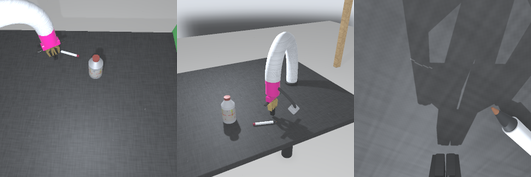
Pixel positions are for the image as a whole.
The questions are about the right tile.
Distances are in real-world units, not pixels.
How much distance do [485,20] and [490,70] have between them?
0.027 metres

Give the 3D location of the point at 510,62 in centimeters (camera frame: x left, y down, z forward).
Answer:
(-3.8, -1.4, 9.2)

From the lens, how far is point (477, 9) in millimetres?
79

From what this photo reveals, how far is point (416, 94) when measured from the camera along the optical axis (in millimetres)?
107

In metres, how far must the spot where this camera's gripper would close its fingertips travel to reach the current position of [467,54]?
0.079

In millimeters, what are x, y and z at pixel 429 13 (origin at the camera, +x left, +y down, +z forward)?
(6, -36, 81)

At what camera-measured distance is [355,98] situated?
11.1 centimetres

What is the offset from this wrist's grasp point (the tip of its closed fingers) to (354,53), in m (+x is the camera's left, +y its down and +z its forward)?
(0.050, -0.073, -0.027)

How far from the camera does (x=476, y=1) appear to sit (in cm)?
7.7

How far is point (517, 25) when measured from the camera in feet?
0.267

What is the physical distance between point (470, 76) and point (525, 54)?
32 millimetres

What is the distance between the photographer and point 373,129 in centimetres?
12.6

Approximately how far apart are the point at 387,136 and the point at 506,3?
11.6 centimetres

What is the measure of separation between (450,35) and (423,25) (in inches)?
0.56

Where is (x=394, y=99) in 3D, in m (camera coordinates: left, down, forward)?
(0.031, 0.007, 0.110)

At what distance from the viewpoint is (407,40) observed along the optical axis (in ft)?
0.292

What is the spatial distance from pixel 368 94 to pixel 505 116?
3.43 inches

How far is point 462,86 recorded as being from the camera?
102mm

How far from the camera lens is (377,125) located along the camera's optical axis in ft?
0.405

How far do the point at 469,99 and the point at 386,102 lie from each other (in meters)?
0.054
